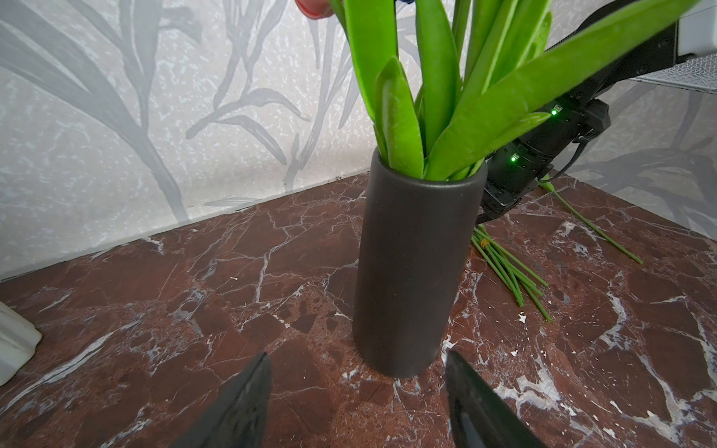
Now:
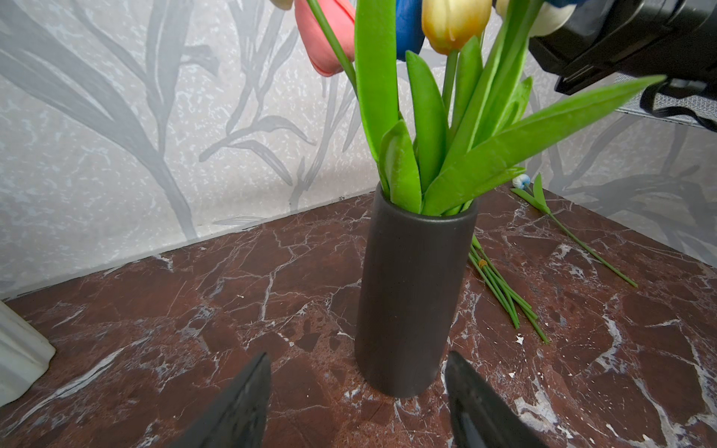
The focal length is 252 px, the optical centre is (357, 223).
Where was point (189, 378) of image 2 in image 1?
[181, 361]
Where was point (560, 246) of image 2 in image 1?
[564, 224]
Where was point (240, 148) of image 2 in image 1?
[230, 124]
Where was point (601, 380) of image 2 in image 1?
[605, 358]
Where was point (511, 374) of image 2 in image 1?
[513, 353]
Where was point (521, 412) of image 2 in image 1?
[523, 390]
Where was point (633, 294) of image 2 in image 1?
[638, 270]
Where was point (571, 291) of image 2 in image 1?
[574, 269]
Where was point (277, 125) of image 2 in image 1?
[268, 99]
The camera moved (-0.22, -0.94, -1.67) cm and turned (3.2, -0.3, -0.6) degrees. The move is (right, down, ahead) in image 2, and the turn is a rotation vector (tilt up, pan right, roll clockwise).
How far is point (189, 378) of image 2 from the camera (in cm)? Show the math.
Same point in image 1: (181, 361)
Lens distortion: small, but non-square pixels can throw off triangulation
Estimated depth ≈ 28.5 cm
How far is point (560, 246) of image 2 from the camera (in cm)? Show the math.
Same point in image 1: (564, 224)
Lens distortion: small
Without the rotation = (564, 224) rotated by (-3.2, 0.3, 0.6) degrees = (567, 240)
Shift in x = 567 − 560 = 7 px, too small to triangulate
Estimated depth ≈ 46.2 cm
